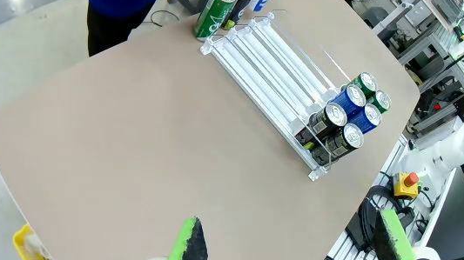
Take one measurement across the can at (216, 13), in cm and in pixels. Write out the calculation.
Physical size ≈ 4.8 cm
Opposite edges: (204, 8), (225, 18)
Size in pixels = √((225 - 204)² + (18 - 8)²) = 23 px
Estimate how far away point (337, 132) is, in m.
0.605
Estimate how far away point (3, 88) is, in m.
1.149
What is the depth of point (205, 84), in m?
0.635
